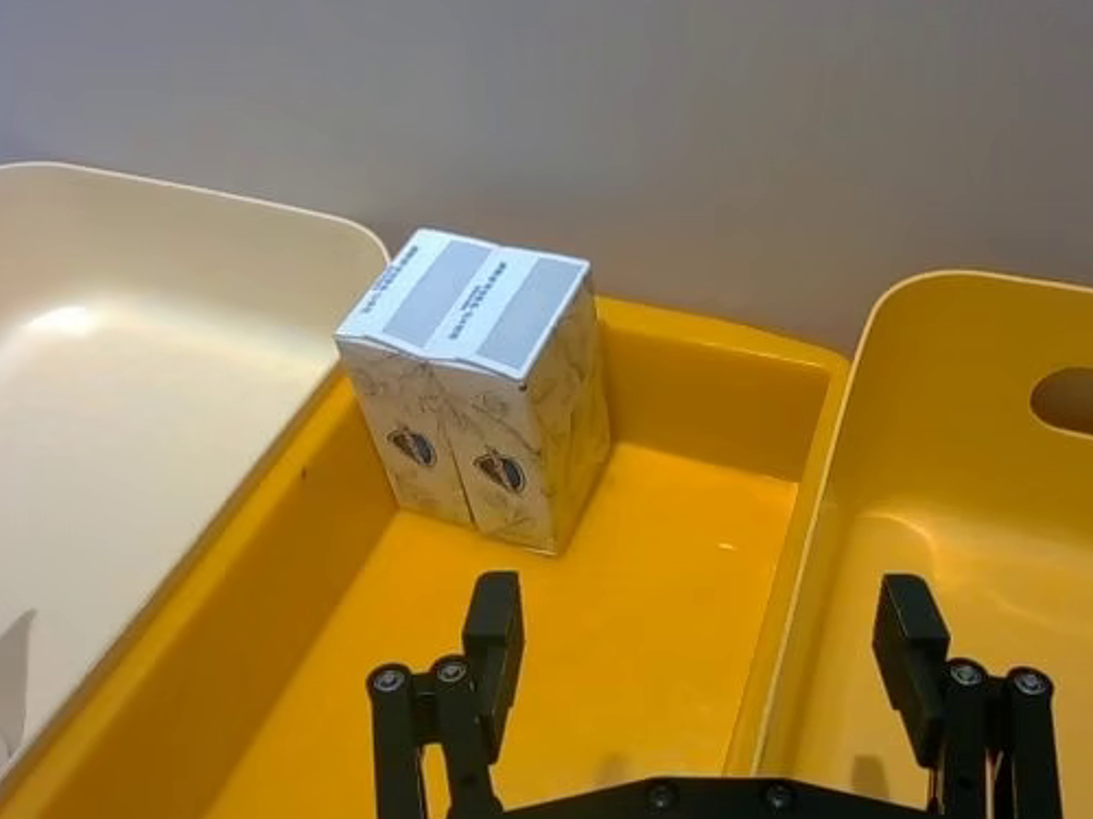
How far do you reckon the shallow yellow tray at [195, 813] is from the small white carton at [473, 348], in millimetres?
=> 173mm.
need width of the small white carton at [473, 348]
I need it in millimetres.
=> 101mm.
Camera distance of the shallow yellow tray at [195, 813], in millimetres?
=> 271mm.
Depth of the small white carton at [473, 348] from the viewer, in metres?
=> 0.271m.
